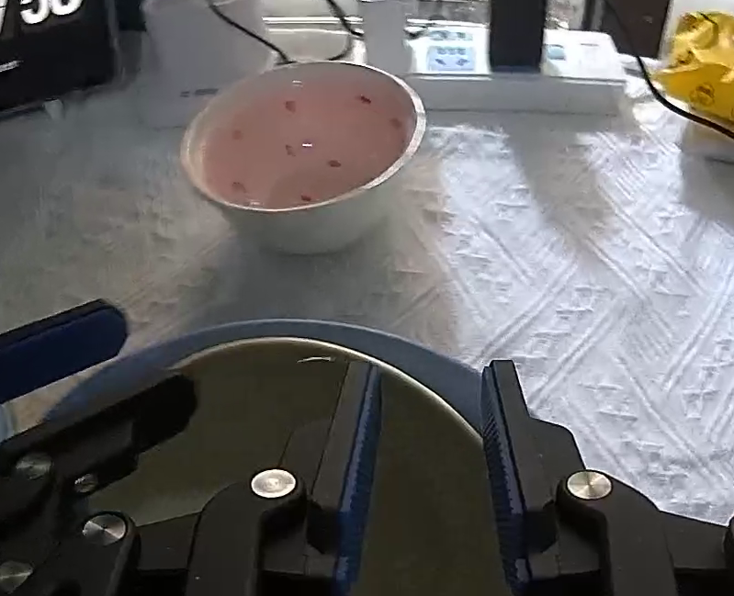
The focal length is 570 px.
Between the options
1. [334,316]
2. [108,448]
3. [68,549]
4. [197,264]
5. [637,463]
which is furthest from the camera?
[197,264]

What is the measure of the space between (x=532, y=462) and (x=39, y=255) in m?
0.32

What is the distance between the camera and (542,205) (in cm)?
29.2

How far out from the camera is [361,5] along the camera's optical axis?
299 millimetres

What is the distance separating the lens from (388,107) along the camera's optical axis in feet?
0.94

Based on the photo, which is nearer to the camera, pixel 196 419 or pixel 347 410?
pixel 347 410

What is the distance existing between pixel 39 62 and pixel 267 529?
44.1cm

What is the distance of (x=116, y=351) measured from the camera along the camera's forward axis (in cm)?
15.7

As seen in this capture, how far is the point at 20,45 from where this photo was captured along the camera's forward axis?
14.22 inches

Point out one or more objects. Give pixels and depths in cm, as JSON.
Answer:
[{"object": "pink bowl", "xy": [302, 151], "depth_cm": 32.0}, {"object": "bench", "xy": [624, 289], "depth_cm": 25.4}]

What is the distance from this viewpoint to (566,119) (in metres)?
0.33

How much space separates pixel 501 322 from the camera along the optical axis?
253 millimetres

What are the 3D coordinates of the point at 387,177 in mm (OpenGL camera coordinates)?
(8, 51, -237)

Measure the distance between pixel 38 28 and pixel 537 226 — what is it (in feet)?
1.32

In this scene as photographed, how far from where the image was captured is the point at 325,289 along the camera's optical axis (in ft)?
0.90

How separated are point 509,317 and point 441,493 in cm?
12.7

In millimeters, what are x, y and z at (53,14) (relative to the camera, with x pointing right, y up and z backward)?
(-255, 210, -355)
